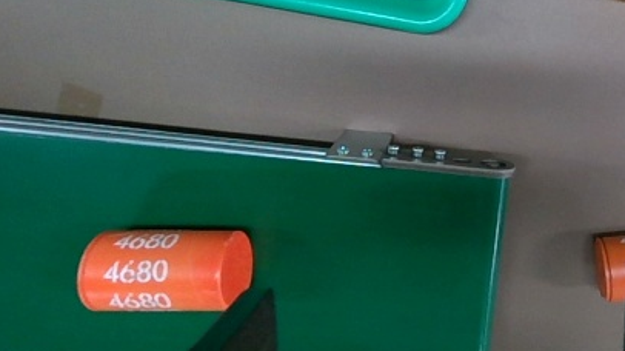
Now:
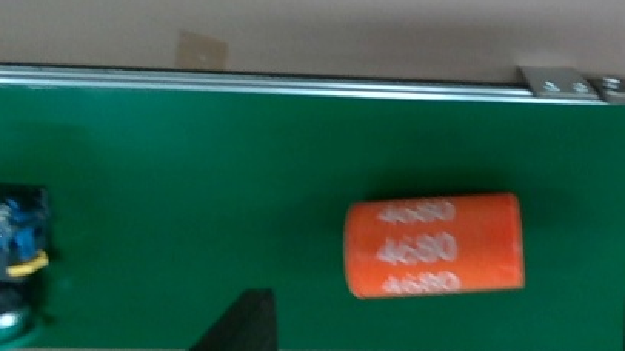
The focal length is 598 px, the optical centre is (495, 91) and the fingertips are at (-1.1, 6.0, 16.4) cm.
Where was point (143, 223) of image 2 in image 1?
out of view
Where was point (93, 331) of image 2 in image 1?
out of view
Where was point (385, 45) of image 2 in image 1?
[234, 105]
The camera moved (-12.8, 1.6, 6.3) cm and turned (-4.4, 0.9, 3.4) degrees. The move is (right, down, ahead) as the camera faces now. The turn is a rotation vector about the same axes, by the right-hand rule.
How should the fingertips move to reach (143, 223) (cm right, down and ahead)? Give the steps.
In image 1: out of view, so can't triangulate
Estimated depth: about 30.2 cm
Right of the camera: about -18.0 cm
Down from the camera: about 6.8 cm
From the fingertips = (right, down, depth) - fingertips = (-18.0, 6.8, 30.2) - (-1.1, 6.0, 16.4) = (-16.9, 0.8, 13.8) cm
Between the fingers? no
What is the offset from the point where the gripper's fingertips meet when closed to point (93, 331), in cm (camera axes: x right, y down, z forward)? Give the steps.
In image 1: out of view, so can't triangulate
Estimated depth: about 31.5 cm
Right of the camera: about -21.5 cm
Down from the camera: about 12.8 cm
From the fingertips = (right, down, depth) - fingertips = (-21.5, 12.8, 31.5) - (-1.1, 6.0, 16.4) = (-20.4, 6.8, 15.1) cm
Between the fingers? no
